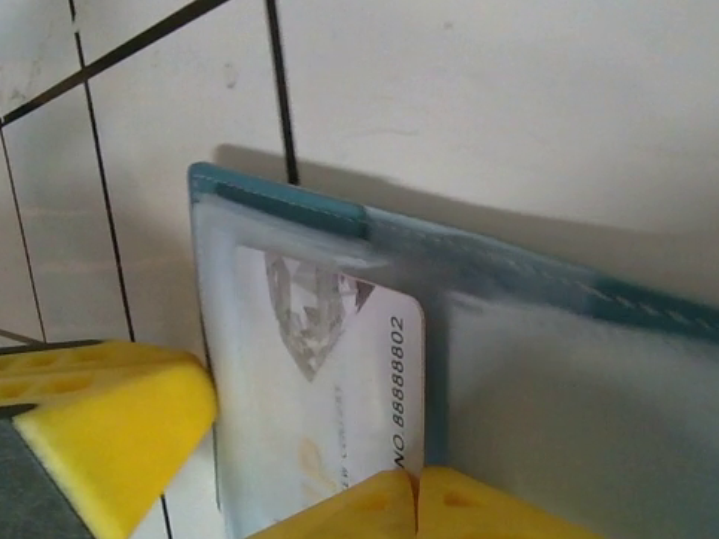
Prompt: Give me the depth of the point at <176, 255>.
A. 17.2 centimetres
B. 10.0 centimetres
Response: A. 17.2 centimetres

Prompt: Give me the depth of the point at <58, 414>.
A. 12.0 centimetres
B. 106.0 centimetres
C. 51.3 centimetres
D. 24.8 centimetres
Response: A. 12.0 centimetres

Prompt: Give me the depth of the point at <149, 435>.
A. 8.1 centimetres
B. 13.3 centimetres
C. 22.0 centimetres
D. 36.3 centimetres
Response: B. 13.3 centimetres

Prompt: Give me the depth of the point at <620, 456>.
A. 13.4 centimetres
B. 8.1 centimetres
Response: B. 8.1 centimetres

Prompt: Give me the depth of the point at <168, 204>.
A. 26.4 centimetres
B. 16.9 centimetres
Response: B. 16.9 centimetres

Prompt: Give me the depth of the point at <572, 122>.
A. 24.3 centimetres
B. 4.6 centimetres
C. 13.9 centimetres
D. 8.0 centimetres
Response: D. 8.0 centimetres

